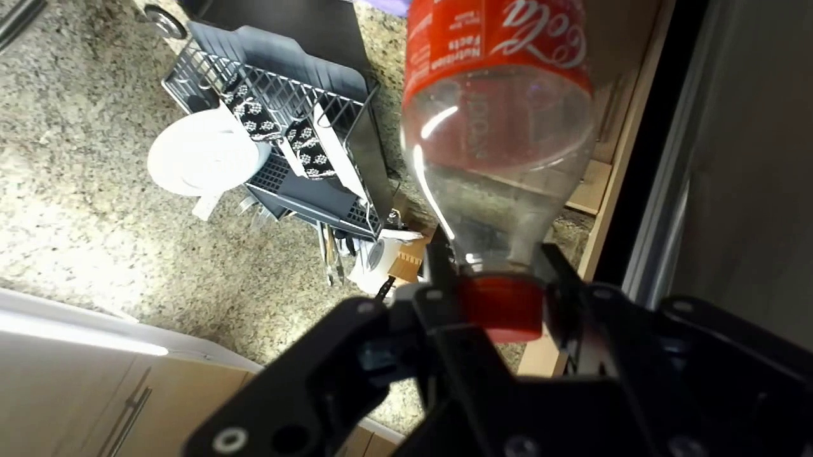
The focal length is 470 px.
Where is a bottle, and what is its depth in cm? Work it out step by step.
Position in the image: (498, 140)
Endpoints: (401, 137), (593, 137)
Apparent size = 593 - 401 = 192 px
True size ~ 6.4 cm
Depth = focal length * true size / apparent size = 470 * 6.4 / 192 = 15.7 cm
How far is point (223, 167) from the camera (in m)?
1.04
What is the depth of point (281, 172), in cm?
116.5
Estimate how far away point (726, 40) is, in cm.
90.7
